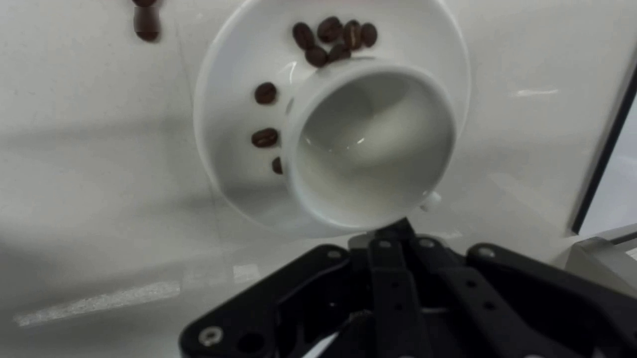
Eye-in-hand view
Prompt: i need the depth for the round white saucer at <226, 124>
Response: ~16.1 centimetres

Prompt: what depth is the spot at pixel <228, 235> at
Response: ~19.7 centimetres

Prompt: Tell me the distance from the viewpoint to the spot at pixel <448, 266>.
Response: ~10.8 centimetres

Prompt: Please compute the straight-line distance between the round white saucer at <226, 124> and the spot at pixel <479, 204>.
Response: ~16.6 centimetres

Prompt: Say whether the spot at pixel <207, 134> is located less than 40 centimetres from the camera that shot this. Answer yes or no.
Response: yes

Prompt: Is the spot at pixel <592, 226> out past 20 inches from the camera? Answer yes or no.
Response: no

